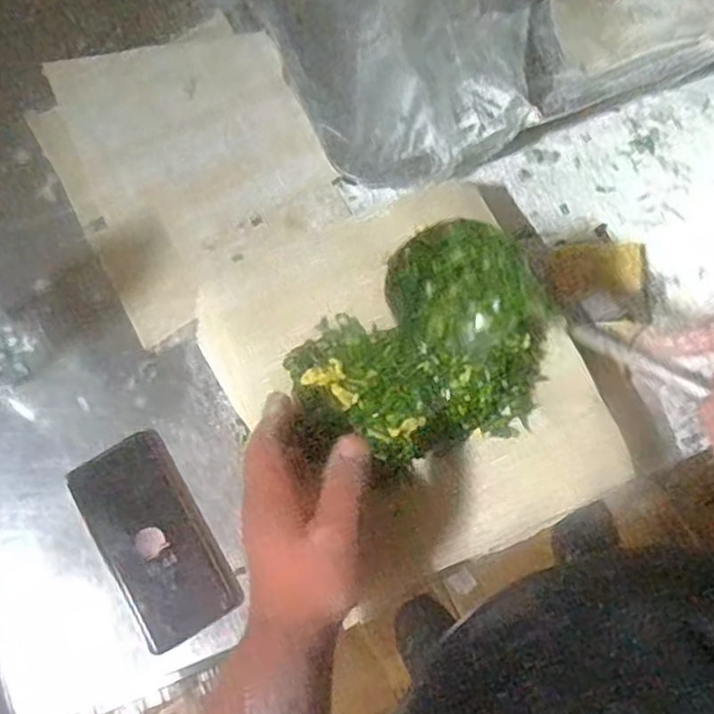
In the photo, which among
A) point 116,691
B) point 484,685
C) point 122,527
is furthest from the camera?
point 116,691

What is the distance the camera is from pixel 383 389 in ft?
1.676

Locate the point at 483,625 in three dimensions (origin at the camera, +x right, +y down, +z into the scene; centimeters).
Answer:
(7.7, 16.4, 42.8)

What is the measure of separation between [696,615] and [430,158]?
0.402m

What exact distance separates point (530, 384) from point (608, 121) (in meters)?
0.304

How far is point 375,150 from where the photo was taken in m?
0.615

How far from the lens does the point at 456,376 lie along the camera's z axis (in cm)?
50.8

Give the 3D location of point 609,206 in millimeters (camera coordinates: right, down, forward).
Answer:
(231, -138, 641)

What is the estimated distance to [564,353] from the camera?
52.5 centimetres

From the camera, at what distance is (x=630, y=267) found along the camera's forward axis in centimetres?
60.8

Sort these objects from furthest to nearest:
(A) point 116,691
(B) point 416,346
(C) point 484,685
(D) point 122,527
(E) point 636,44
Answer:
(A) point 116,691 → (E) point 636,44 → (D) point 122,527 → (B) point 416,346 → (C) point 484,685

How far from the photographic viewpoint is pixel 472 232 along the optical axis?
1.503 ft

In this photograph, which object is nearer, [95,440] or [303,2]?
[95,440]

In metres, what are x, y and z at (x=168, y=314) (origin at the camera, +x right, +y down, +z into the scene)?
(-0.168, -0.038, 0.621)

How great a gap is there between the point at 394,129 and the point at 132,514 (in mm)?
397

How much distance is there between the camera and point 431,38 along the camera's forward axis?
66.2 cm

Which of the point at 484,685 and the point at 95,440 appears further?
the point at 95,440

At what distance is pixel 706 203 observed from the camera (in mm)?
631

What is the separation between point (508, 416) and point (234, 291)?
23.6 centimetres

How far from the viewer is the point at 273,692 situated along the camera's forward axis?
36.0 cm

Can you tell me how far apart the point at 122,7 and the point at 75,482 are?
0.469 m

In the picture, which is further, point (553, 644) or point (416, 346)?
point (416, 346)

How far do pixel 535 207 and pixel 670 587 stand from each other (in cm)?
35.6
